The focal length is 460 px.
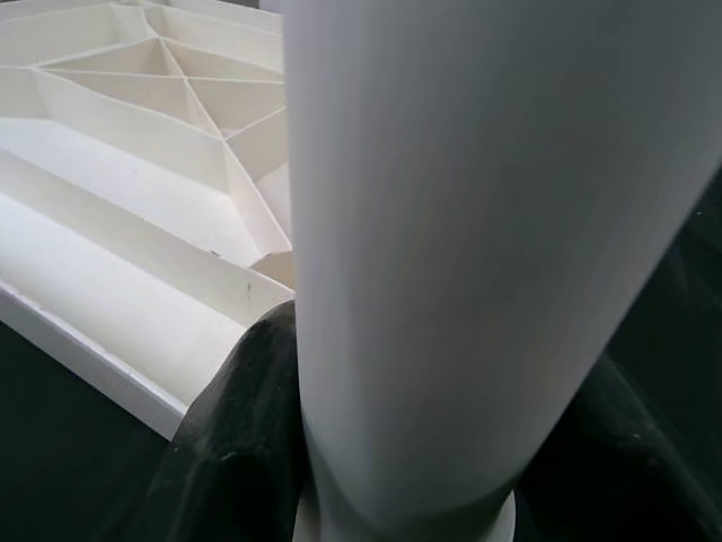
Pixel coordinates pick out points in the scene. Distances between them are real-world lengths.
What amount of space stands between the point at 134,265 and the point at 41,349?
40 mm

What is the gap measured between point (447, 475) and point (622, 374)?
0.091 ft

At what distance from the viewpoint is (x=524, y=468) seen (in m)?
0.061

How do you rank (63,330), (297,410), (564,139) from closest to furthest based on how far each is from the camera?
1. (564,139)
2. (297,410)
3. (63,330)

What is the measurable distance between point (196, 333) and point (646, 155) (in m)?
0.143

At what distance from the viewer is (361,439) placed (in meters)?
0.054

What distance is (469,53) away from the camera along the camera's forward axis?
3.9cm

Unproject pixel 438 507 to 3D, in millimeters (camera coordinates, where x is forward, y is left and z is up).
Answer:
(58, -10, -31)

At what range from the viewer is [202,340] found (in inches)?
6.16

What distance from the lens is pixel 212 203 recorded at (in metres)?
0.204

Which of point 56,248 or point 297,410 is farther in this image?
point 56,248

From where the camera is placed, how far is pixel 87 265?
0.169 m

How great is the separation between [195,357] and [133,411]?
0.027m

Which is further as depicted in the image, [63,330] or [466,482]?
[63,330]

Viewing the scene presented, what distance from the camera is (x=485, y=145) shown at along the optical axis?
4.2 cm

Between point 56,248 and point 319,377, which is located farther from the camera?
point 56,248

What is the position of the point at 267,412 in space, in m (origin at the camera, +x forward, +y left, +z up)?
(0.057, 0.012, -0.018)

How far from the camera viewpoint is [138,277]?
0.540 ft

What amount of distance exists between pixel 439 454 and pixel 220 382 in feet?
0.097

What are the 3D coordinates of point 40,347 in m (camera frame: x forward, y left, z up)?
(0.149, 0.106, -0.027)

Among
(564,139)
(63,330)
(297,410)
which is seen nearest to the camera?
(564,139)

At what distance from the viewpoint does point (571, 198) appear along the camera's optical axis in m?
0.044
